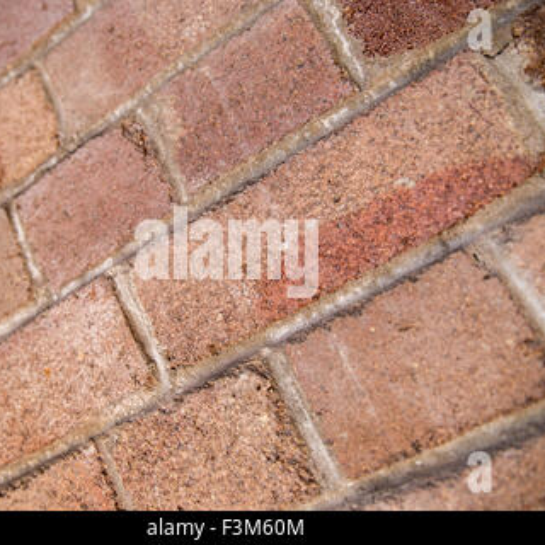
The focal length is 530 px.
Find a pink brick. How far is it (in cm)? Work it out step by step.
Position in the image: (421, 367)
Edge pixels: (312, 411), (527, 326)
Size in the image = sqrt((527 - 312)^2 + (411 - 326)^2) = 231 px
Real size ≈ 10.7 cm
Distance from the camera = focal length * real size / size in the image = 530 * 10.7 / 231 = 24.5 cm
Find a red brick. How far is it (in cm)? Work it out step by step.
Position in the image: (361, 200)
Edge pixels: (157, 332), (504, 104)
Size in the image = sqrt((504 - 157)^2 + (332 - 104)^2) = 415 px
Real size ≈ 20.1 cm
Distance from the camera = focal length * real size / size in the image = 530 * 20.1 / 415 = 25.7 cm
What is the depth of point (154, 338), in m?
0.291
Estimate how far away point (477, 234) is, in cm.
24.2
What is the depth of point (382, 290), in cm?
25.3
